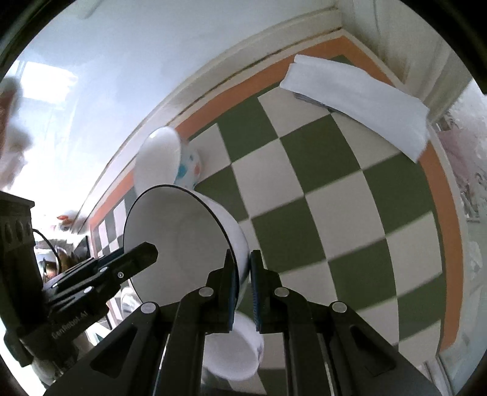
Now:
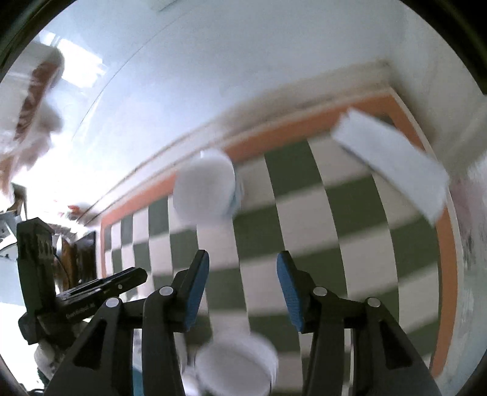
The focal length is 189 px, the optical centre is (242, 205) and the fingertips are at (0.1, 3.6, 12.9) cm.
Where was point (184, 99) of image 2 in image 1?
[130, 86]
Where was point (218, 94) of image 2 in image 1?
[160, 72]
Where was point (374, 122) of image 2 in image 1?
[325, 62]
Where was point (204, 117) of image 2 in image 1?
[155, 98]
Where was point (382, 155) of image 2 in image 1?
[338, 93]
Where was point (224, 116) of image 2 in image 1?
[174, 92]
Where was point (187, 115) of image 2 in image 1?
[138, 101]
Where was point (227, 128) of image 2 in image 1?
[179, 104]
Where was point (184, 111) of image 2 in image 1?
[134, 97]
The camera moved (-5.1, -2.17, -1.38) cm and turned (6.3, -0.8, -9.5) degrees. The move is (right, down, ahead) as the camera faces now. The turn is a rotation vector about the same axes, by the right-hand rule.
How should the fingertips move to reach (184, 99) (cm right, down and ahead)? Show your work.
Same point in image 1: (130, 86)
Lens distortion: too large to triangulate
Depth ≈ 25.1 cm
Right of the camera ≈ -9.1 cm
Down from the camera ≈ -16.5 cm
From the fingertips = (right, down, depth) - fingertips = (-9.1, -16.5, 25.1) - (0.1, 3.6, 12.9) = (-9.2, -20.1, 12.2) cm
Is that point where the fingertips would close? no
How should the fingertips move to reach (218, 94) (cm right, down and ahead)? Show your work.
Same point in image 1: (160, 72)
Lens distortion: too large to triangulate
Depth ≈ 25.6 cm
Right of the camera ≈ -3.8 cm
Down from the camera ≈ -17.3 cm
From the fingertips = (right, down, depth) - fingertips = (-3.8, -17.3, 25.6) - (0.1, 3.6, 12.9) = (-3.9, -20.9, 12.7) cm
Is that point where the fingertips would close? no
